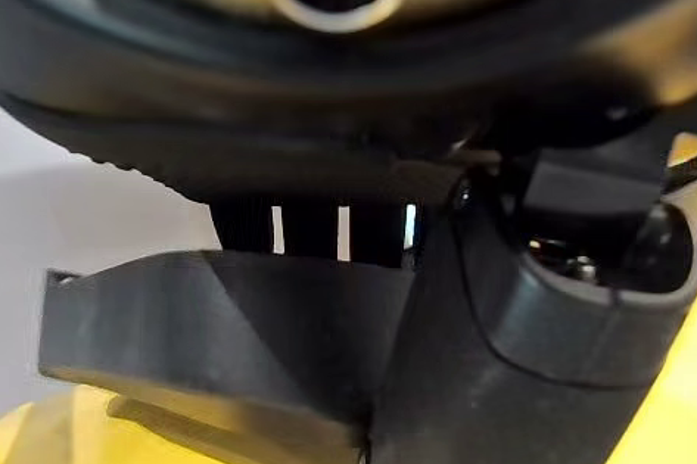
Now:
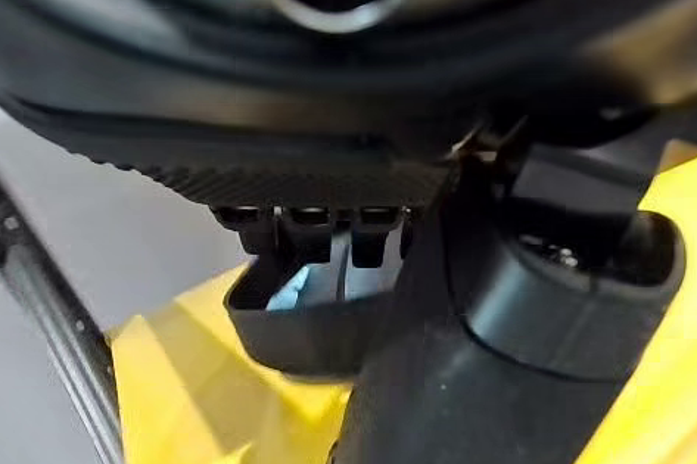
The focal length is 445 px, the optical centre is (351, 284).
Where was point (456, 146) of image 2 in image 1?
on the gripper
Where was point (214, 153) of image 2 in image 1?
on the gripper
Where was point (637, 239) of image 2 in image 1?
on the gripper
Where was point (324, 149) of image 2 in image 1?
on the gripper
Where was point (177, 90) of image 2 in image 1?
on the gripper
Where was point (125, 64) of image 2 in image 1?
on the gripper
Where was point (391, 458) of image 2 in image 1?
on the gripper
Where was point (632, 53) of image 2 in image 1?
on the gripper
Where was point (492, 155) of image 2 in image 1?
on the gripper
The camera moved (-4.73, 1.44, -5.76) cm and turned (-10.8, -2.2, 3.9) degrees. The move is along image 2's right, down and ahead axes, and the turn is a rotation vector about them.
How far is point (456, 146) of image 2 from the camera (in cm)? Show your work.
In image 1: it moves with the camera, so can't triangulate
Depth by eye: about 6.1 cm
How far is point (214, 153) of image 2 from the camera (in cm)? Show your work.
In image 1: it moves with the camera, so can't triangulate
Depth by eye: about 6.2 cm
